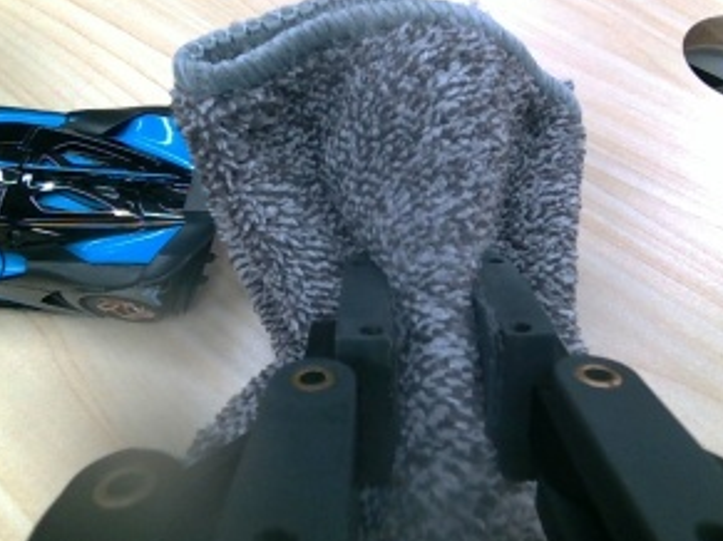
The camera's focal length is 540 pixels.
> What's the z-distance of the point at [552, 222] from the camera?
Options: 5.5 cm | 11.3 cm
11.3 cm
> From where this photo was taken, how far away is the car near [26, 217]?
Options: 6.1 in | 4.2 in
6.1 in
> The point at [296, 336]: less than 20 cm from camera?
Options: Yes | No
Yes
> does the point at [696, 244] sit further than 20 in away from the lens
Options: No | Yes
No
